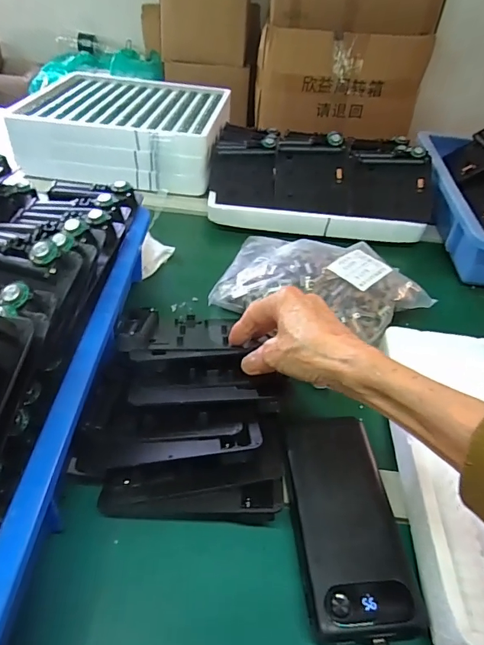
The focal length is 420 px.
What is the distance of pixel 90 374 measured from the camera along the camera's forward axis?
31.3 cm

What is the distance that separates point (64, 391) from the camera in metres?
0.297

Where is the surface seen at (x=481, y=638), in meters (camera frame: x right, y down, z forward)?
(0.138, 0.182, 0.241)

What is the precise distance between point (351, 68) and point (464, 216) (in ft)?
4.626

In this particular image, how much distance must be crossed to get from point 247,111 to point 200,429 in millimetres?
1926

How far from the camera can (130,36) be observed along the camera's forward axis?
2164 millimetres

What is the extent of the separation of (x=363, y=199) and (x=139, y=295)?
39.2 centimetres

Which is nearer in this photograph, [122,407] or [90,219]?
[122,407]

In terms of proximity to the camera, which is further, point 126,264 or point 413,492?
point 126,264

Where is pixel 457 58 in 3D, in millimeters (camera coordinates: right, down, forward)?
(892, -1096, 1738)

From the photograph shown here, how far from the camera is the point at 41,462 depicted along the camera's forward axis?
25.5 cm

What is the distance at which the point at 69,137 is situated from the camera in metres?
0.668

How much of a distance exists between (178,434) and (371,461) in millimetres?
157

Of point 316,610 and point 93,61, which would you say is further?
point 93,61

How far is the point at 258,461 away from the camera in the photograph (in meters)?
0.332

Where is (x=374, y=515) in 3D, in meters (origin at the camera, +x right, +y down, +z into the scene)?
(0.097, 0.141, 0.307)

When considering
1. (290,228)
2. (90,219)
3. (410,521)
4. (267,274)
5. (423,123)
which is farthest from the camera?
(423,123)

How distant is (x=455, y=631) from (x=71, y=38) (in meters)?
2.779

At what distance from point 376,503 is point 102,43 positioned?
259.8 centimetres

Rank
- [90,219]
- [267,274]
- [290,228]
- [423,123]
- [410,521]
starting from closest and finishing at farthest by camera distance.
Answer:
[410,521]
[90,219]
[267,274]
[290,228]
[423,123]

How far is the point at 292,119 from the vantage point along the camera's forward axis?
178.5cm

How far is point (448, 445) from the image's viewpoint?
0.223 m

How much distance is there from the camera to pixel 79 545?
29.3 centimetres
